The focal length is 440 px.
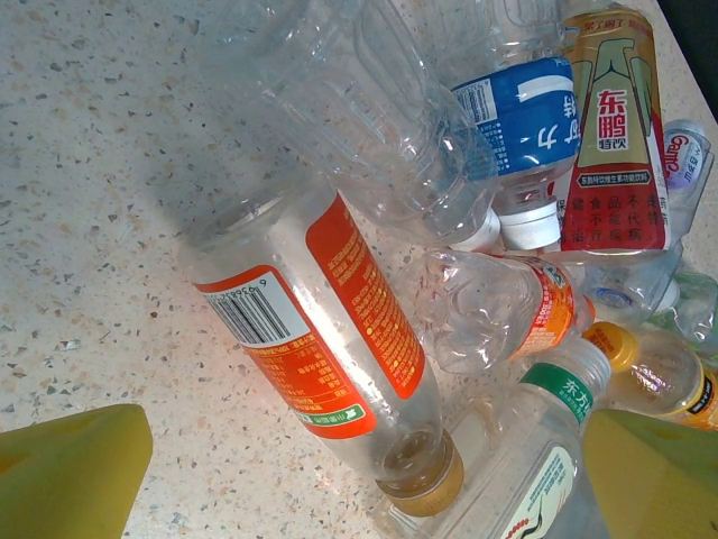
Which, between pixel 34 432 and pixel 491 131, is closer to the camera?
pixel 34 432

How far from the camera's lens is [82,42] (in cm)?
15.0

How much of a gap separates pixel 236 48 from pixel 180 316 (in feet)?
0.323

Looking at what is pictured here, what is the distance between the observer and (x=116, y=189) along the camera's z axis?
157mm

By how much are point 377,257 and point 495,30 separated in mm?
117

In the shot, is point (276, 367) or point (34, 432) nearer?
point (34, 432)

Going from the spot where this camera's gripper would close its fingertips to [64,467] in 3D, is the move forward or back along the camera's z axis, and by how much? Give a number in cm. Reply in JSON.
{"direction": "back", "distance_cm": 2.4}

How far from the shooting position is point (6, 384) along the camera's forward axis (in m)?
0.140

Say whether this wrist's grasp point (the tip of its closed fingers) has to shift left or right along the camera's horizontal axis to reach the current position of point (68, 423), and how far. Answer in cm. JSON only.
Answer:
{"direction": "left", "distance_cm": 5.5}

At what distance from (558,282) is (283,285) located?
0.153 m

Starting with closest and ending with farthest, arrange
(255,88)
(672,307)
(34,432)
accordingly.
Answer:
(34,432)
(255,88)
(672,307)

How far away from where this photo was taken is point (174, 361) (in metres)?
0.169

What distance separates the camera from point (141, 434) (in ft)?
0.299

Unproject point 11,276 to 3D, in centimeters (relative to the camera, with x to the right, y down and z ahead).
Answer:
(-11.3, 0.3, 14.0)

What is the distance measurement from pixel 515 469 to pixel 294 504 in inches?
4.12

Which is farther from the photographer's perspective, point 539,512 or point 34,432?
point 539,512

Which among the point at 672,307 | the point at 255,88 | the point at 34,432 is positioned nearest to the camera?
the point at 34,432

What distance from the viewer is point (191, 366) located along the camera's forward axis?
0.565ft

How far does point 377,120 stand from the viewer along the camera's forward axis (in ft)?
0.459

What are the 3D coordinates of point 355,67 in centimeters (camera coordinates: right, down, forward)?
(-0.1, -5.8, 12.7)

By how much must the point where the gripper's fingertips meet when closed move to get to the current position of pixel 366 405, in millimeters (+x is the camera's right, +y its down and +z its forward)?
(1, 13, 57)

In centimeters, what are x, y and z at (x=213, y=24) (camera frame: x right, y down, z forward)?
(-5.8, -9.8, 17.4)

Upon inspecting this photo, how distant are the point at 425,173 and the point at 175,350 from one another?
0.117m

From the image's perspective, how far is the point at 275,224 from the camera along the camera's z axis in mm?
127

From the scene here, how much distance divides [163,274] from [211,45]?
93mm

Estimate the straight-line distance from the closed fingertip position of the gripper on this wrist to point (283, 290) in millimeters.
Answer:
51

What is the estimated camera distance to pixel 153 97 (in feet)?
0.533
